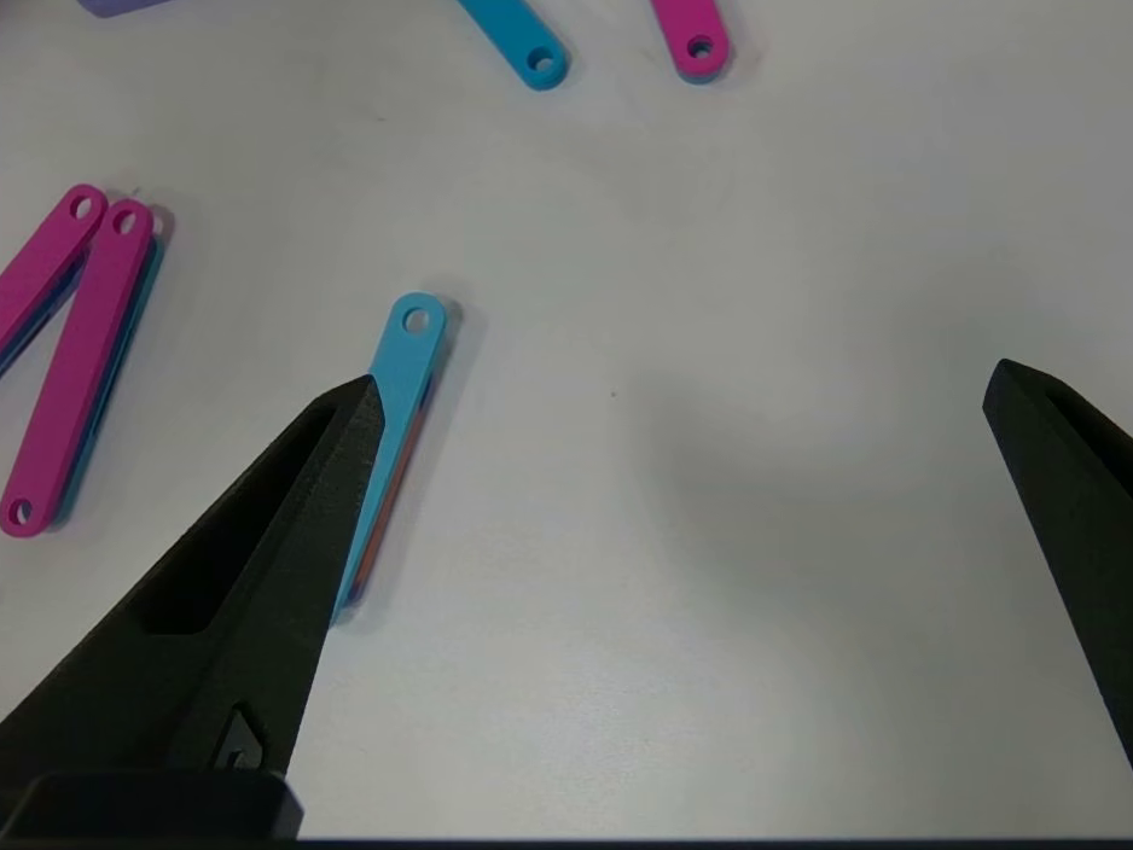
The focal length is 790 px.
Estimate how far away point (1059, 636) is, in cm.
23.0
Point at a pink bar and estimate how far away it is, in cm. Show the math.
Location: (83, 350)
Edges: (18, 536), (136, 201)
Size in pixels = √((136 − 18)² + (536 − 201)²) = 355 px
Actual size ≈ 12.9 cm
Distance = focal length × actual size ÷ size in pixels = 790 × 12.9 ÷ 355 = 28.7 cm
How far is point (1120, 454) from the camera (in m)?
0.095
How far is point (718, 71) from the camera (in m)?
0.274
